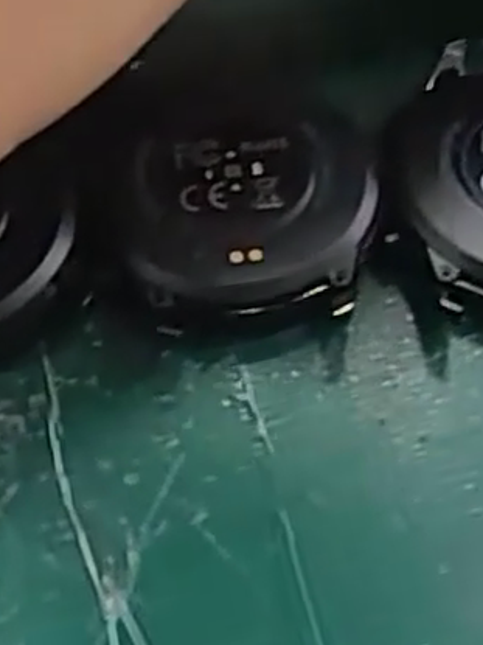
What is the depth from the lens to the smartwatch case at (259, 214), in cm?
16.6
